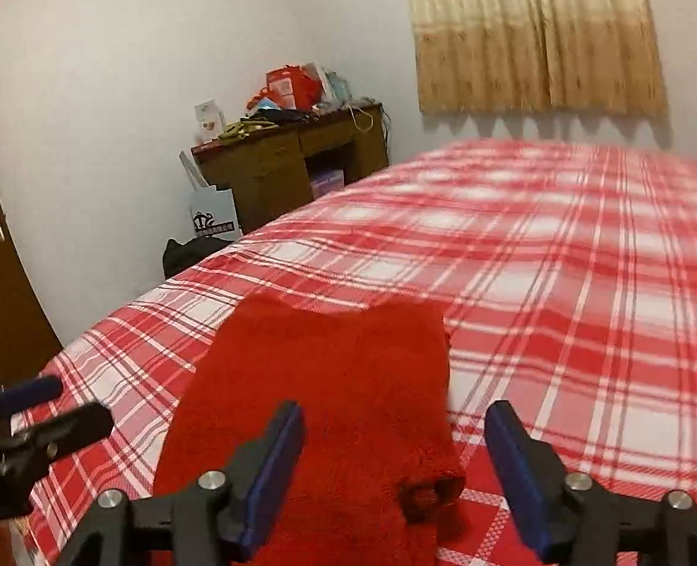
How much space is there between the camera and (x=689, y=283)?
0.276 meters

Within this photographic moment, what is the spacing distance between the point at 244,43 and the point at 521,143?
185.9cm

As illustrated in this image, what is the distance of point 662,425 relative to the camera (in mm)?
171

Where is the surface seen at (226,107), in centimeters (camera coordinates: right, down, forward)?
(-75.8, -106.2, 198.8)

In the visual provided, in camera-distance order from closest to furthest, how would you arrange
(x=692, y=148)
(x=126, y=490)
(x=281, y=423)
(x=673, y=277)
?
(x=281, y=423) → (x=126, y=490) → (x=673, y=277) → (x=692, y=148)

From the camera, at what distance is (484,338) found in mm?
301

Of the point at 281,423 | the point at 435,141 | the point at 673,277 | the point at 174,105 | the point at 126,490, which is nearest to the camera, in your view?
the point at 281,423

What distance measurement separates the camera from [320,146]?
1.948 meters

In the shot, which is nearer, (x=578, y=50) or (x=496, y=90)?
(x=578, y=50)

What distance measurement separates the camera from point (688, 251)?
0.322 m

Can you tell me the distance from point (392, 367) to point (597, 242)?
34.2cm

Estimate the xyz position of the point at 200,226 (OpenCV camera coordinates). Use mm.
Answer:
(-845, -329, 1978)

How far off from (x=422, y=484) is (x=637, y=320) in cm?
26.4

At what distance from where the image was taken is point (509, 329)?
0.304 meters

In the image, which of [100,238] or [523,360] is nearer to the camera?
[523,360]

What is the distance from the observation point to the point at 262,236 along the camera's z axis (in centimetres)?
67.0

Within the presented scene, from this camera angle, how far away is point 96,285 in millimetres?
1592

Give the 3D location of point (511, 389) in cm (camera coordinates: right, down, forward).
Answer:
(11.8, 7.7, 24.3)

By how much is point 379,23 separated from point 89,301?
2.357 meters

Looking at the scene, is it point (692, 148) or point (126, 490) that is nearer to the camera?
point (126, 490)

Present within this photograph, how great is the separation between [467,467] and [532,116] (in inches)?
82.61

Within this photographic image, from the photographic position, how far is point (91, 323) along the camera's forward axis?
5.222ft

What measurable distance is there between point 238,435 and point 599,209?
0.583 metres
